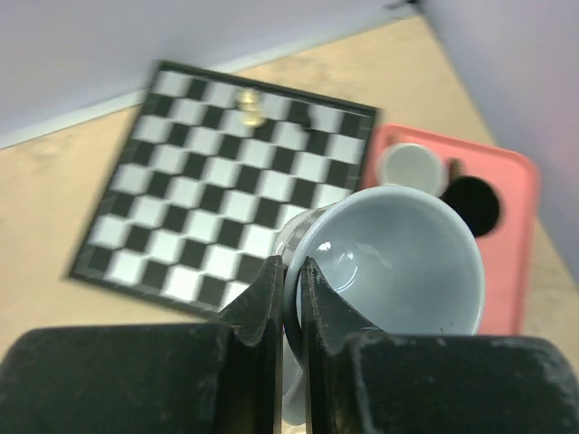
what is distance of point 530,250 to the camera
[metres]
About 0.440 metres
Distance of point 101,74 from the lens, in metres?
About 0.475 metres
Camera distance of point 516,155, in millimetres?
About 460 millimetres
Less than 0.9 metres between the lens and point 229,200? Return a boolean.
True
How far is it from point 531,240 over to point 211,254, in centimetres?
About 39.7 centimetres
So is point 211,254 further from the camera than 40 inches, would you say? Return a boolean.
False
